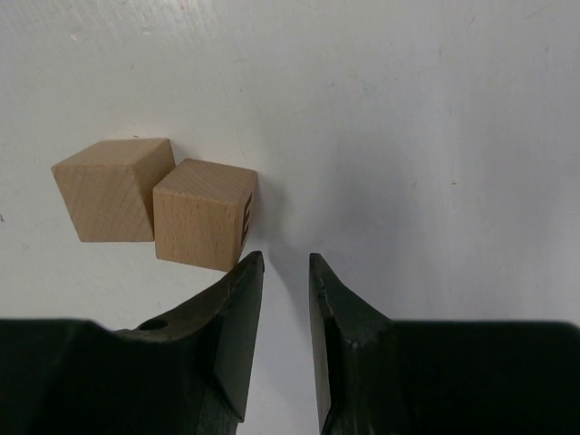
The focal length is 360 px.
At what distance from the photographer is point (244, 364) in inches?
4.30

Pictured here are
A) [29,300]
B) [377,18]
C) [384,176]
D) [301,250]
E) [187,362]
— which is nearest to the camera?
[187,362]

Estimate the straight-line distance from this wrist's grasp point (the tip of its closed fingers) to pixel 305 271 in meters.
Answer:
0.018

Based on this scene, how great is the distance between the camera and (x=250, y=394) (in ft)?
0.696

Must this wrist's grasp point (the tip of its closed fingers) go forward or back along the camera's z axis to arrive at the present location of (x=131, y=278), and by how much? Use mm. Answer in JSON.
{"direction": "forward", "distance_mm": 27}

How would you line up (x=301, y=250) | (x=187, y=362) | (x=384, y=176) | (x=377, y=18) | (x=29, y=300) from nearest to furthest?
(x=187, y=362)
(x=377, y=18)
(x=384, y=176)
(x=301, y=250)
(x=29, y=300)

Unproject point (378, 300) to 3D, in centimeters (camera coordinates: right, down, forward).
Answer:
(3.8, 4.0, 16.8)

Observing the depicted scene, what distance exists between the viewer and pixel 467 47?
0.113 m

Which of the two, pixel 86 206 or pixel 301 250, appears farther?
pixel 301 250

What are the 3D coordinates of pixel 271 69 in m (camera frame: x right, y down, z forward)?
(-0.009, -0.051, 0.123)

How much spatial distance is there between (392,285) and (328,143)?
73 millimetres

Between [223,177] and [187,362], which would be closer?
[187,362]

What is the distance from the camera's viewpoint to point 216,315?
8.2 centimetres

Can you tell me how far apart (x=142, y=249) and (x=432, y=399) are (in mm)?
160

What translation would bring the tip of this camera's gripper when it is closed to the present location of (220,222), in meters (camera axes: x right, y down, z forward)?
(-0.020, -0.016, -0.030)

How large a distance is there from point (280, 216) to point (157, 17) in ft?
0.276

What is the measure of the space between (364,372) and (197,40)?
0.118m

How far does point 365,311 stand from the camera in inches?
3.36

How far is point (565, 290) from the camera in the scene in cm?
15.5

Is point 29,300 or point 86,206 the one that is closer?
point 86,206

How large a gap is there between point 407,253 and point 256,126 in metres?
0.082

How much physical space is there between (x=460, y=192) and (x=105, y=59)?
0.461 ft

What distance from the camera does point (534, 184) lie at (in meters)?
0.133

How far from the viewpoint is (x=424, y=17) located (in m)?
0.111

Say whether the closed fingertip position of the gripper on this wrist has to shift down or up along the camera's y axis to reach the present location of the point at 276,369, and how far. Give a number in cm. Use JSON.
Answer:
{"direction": "down", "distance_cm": 6.7}

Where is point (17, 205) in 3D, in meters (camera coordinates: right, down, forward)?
(-0.128, -0.005, 0.161)

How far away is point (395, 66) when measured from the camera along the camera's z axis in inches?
4.66
